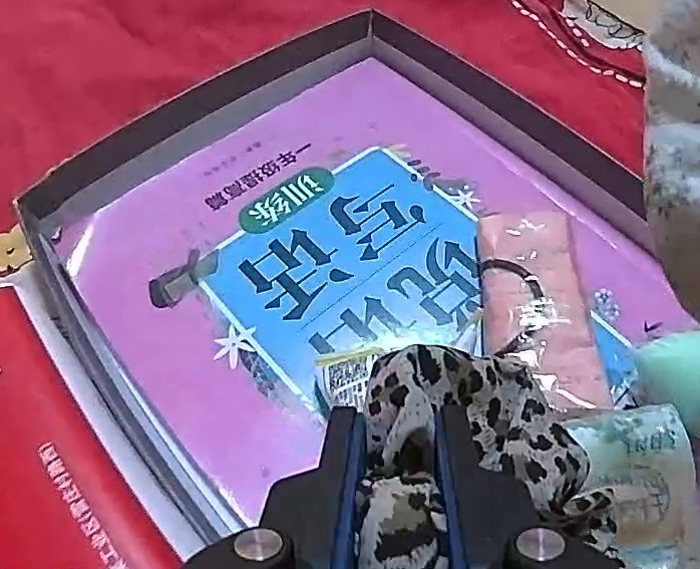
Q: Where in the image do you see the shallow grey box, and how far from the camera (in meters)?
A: <209, 87>, 0.30 m
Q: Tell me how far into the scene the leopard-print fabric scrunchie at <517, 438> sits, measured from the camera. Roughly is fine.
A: 0.12 m
